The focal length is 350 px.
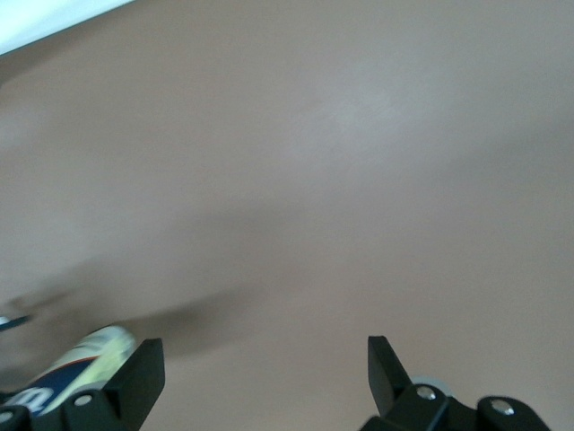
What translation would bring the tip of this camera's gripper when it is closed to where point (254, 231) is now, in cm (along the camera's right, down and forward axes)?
(-4.0, -3.9, 34.1)

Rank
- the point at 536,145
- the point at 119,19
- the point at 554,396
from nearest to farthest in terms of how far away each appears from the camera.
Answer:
the point at 119,19 < the point at 536,145 < the point at 554,396

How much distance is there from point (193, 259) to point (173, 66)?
27.1 centimetres

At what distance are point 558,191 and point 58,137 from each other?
72.2 cm

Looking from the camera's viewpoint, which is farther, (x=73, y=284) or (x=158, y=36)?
(x=73, y=284)

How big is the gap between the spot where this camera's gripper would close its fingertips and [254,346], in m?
0.39

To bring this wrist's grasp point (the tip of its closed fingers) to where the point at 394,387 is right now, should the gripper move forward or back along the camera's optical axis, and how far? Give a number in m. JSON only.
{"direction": "back", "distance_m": 0.050}

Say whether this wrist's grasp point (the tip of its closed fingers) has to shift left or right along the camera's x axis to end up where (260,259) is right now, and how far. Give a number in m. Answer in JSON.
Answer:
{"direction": "left", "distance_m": 0.031}

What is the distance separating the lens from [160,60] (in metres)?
0.47

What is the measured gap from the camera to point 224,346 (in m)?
0.53

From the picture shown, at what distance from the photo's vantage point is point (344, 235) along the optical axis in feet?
1.67

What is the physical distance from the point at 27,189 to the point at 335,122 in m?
0.45

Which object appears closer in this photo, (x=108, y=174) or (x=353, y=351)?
(x=108, y=174)

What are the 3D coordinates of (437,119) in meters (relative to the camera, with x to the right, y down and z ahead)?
(0.209, -0.137, 0.487)

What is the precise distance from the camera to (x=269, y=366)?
53.4 centimetres

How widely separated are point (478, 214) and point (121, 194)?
51.9cm

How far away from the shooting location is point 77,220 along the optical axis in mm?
498

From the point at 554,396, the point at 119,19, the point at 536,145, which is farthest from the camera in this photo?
the point at 554,396

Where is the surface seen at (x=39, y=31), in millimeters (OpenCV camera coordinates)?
(-334, -247, 459)

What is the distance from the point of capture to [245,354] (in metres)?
0.53

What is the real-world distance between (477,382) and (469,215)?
26.8 centimetres

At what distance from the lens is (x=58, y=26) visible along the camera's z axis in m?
0.46

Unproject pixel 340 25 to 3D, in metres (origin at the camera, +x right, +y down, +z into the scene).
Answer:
(0.069, -0.260, 0.468)

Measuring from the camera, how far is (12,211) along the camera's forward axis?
0.49m

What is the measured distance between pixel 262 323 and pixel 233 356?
0.07 metres

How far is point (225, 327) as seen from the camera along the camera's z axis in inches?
20.63
